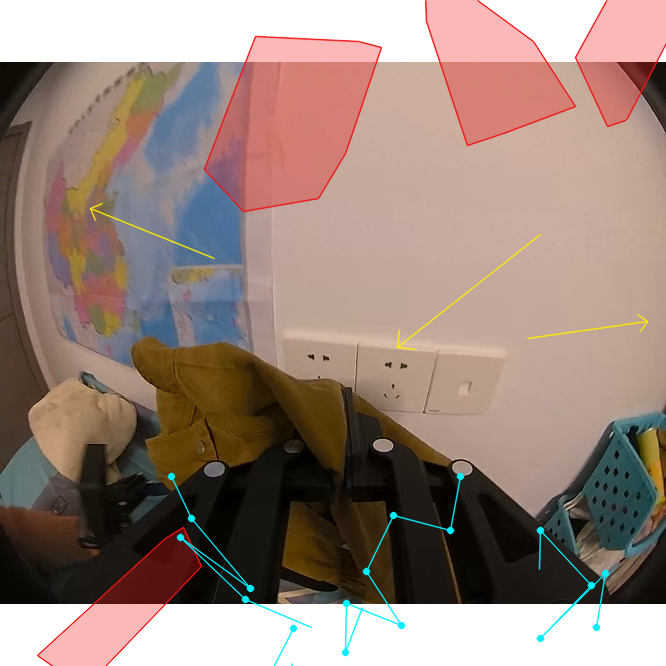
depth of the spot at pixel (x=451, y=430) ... 0.259 m
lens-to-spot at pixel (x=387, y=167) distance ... 0.193 m
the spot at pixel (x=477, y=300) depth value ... 0.211 m
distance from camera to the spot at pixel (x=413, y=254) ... 0.214 m
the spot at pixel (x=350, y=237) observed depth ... 0.222 m
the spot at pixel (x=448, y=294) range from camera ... 0.217 m
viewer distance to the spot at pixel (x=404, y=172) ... 0.191 m
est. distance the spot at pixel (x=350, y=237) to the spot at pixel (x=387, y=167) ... 0.079 m
